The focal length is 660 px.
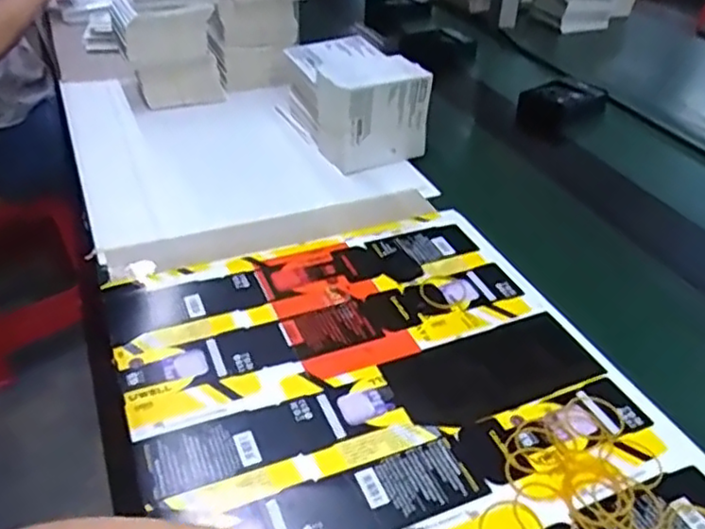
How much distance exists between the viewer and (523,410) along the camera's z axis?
53.9 centimetres

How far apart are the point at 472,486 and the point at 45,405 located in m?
1.46

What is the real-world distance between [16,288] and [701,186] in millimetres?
1618

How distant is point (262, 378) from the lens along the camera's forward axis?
22.12 inches

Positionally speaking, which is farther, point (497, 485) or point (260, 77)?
point (260, 77)

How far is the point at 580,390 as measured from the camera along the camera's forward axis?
0.56 m

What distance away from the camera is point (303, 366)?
57.4cm

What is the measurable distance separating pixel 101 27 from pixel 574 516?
1139mm

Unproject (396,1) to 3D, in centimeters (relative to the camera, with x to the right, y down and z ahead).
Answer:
(9.4, -56.2, 141.2)

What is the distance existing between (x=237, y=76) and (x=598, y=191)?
1.858ft

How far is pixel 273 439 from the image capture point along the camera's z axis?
51.0 cm

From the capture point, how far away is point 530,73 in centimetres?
134.9

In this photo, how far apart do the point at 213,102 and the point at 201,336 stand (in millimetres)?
544

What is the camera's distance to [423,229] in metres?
0.74

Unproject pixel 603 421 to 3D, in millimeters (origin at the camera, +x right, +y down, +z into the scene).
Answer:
(201, 126, 531)

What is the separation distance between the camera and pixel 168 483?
48.1cm

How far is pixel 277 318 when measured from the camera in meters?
0.62

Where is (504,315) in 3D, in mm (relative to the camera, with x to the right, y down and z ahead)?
(146, 49, 638)

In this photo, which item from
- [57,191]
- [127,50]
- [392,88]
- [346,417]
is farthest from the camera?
[57,191]

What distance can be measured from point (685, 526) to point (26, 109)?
1308 mm

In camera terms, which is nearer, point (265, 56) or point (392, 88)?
point (392, 88)

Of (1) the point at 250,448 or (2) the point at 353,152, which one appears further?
(2) the point at 353,152

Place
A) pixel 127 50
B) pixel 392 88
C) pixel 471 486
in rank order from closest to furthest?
pixel 471 486, pixel 392 88, pixel 127 50
